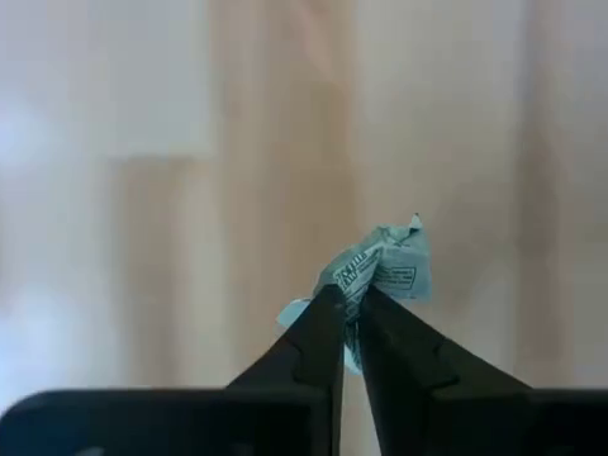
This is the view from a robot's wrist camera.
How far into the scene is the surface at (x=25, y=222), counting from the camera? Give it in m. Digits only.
0.15

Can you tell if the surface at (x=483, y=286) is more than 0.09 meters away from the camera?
yep

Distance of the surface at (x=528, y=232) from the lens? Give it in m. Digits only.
0.11

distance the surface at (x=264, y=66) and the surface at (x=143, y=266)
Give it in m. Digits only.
0.08

